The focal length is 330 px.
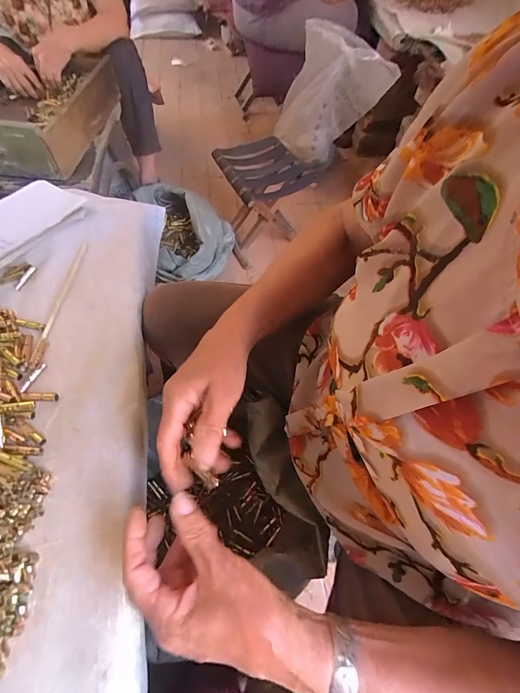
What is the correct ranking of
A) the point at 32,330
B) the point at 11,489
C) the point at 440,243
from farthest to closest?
the point at 32,330 → the point at 11,489 → the point at 440,243

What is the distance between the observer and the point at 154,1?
1.978 metres

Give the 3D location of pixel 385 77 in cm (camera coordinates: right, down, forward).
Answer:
(42.3, -90.6, 111.2)

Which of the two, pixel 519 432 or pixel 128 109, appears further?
pixel 128 109

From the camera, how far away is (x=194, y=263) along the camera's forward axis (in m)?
1.086

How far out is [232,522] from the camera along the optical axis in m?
0.586

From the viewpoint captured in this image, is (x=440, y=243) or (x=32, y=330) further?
(x=32, y=330)

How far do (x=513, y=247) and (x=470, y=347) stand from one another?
0.055 metres

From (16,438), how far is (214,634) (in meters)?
0.283

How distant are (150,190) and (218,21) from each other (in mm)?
1682

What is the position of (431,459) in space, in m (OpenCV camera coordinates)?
(0.102, 0.067, 0.197)

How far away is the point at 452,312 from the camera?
0.643ft

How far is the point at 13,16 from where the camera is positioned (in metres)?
0.986

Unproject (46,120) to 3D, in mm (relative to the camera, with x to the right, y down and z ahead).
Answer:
(-567, -599, 875)

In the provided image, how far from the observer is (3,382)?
381 millimetres

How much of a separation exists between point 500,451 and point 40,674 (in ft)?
1.221

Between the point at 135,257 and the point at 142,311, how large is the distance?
0.107 m

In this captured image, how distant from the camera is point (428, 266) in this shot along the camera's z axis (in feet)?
0.710

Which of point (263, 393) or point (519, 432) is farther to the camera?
point (263, 393)

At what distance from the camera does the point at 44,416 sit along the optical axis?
0.366m

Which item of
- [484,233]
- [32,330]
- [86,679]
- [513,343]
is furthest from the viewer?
[32,330]

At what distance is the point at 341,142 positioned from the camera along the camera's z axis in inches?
58.63

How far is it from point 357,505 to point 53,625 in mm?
284
